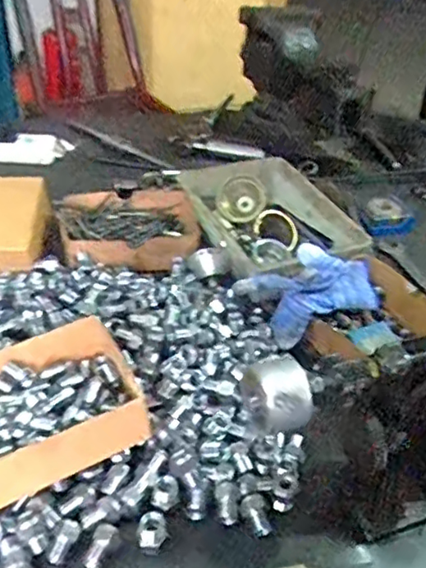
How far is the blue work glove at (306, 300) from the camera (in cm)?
66.9
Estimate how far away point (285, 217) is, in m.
0.766
